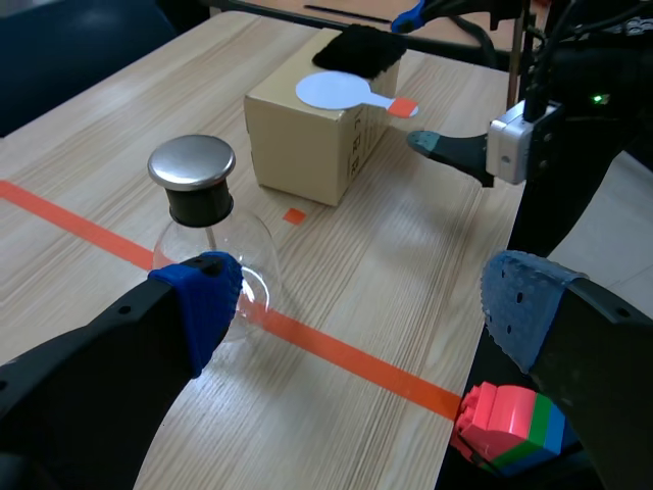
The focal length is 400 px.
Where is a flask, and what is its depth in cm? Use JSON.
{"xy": [191, 165], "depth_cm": 22.8}
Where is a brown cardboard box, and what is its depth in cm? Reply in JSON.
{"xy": [309, 152], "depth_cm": 38.3}
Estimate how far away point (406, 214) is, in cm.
42.1
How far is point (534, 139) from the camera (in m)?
0.246
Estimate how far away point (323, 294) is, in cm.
35.8
